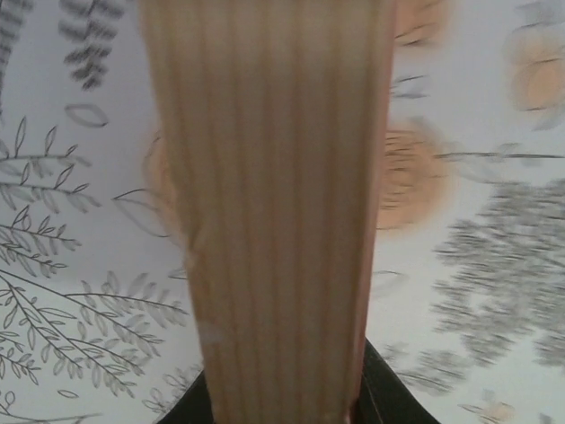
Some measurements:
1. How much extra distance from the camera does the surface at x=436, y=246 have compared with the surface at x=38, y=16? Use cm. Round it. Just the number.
2
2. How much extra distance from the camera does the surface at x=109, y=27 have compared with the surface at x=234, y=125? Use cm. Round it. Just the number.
4
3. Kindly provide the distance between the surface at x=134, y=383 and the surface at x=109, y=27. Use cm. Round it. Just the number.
10
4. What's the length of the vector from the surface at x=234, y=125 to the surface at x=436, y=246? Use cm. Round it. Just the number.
8
